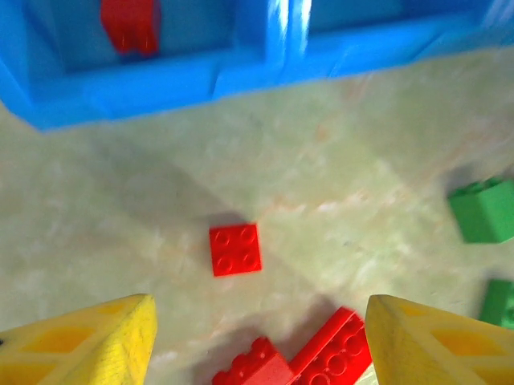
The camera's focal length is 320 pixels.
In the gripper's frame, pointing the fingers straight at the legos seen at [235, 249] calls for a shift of 1.6 cm left and 5.8 cm down.
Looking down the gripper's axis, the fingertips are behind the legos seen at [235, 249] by 8.9 cm.
